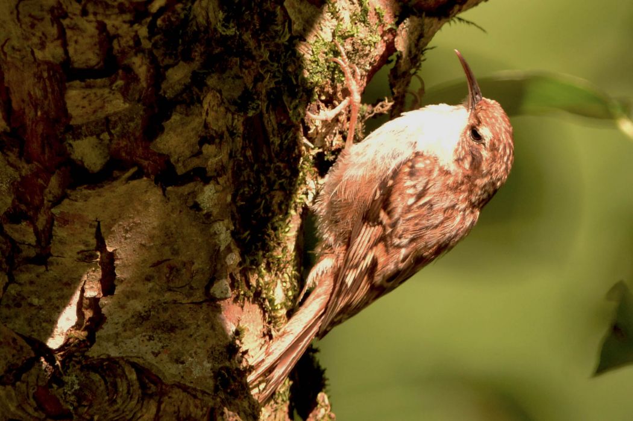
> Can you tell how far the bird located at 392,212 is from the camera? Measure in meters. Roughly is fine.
0.26 m.
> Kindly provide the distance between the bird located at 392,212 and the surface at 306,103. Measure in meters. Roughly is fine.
0.05 m.
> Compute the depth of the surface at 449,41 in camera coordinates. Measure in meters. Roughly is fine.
0.33 m.
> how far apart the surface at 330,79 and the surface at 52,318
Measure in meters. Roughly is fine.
0.10 m.
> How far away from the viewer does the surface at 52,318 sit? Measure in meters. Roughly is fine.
0.19 m.
